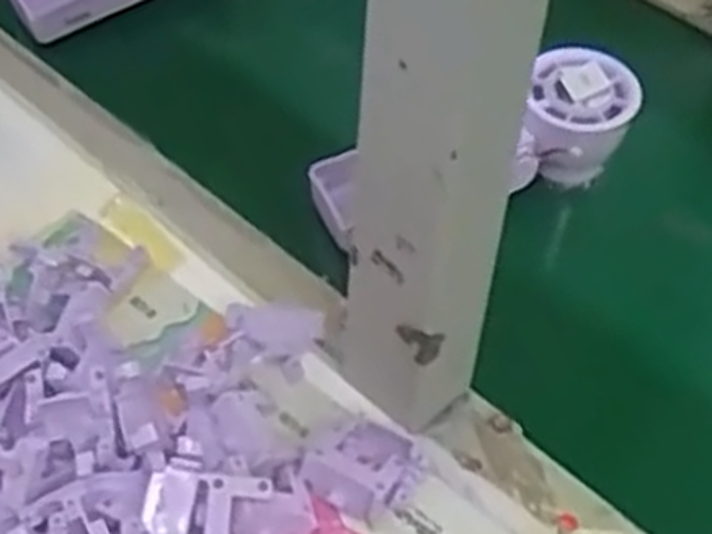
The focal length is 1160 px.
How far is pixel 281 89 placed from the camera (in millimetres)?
752

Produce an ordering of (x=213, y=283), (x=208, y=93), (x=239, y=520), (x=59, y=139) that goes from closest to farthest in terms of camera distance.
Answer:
(x=239, y=520), (x=213, y=283), (x=59, y=139), (x=208, y=93)

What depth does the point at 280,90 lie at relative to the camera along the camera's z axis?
752 millimetres

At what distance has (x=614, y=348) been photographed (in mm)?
589

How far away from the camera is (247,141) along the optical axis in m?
0.779

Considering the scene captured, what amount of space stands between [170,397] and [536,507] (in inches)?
6.28

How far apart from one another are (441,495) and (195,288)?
0.149m

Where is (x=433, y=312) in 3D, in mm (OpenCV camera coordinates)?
(28, 17, 442)

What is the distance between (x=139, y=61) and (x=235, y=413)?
0.312 meters

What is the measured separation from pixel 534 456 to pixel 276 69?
0.341 metres

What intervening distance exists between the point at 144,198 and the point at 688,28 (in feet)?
1.142

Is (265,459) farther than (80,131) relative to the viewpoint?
No

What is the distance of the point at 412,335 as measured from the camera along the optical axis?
449mm

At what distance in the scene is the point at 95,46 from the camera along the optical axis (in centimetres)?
69.8

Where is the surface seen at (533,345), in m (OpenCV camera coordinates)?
(0.088, 0.039, 0.603)

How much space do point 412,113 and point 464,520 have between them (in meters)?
0.187

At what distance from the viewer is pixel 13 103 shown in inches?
24.38

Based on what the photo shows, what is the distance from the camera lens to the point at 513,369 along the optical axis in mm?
601

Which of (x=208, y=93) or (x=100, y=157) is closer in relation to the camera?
(x=100, y=157)

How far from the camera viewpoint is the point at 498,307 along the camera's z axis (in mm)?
615

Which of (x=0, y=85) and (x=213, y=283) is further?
(x=0, y=85)

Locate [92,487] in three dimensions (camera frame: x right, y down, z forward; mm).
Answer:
(-102, 85, 448)

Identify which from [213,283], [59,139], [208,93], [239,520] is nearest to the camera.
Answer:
[239,520]
